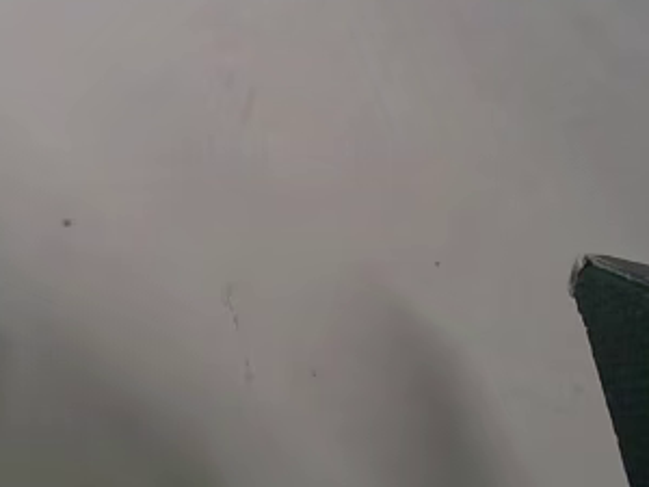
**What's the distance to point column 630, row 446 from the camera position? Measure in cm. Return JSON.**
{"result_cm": 9.5}

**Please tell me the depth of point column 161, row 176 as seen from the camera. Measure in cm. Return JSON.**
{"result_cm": 13.6}

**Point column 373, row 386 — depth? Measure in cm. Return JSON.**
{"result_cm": 12.8}

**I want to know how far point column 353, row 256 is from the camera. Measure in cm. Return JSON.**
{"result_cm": 13.8}

